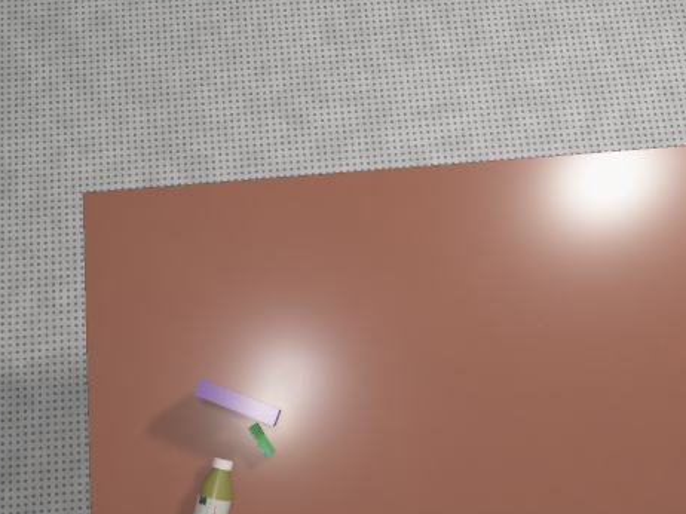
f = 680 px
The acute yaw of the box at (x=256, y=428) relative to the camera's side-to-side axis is 57°.
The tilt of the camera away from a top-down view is 15°.
